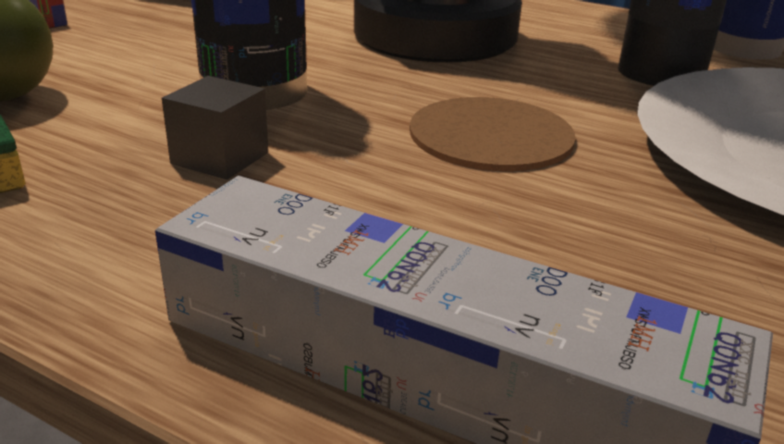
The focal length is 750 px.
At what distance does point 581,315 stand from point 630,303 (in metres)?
0.018

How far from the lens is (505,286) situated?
9.17 inches

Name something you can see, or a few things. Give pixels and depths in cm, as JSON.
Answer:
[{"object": "cube", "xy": [215, 126], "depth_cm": 35.9}]

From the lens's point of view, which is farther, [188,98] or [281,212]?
[188,98]

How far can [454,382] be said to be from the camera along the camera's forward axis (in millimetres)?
222

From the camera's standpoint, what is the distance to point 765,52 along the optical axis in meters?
0.562

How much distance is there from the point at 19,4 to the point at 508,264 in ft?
1.096

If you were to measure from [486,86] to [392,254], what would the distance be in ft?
0.909

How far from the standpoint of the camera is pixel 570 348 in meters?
0.209

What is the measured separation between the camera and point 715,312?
0.292m

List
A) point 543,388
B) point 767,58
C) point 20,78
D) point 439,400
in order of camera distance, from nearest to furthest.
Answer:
1. point 543,388
2. point 439,400
3. point 20,78
4. point 767,58

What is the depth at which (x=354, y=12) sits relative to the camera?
22.24 inches

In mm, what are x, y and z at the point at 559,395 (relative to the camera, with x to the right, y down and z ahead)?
(46, 48, 206)

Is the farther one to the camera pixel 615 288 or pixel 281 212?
pixel 281 212

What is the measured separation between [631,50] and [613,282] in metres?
0.259

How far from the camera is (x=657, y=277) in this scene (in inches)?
12.25

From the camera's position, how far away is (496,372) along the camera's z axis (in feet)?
0.699

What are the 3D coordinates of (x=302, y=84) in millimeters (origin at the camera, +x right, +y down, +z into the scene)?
(-55, -85, 464)
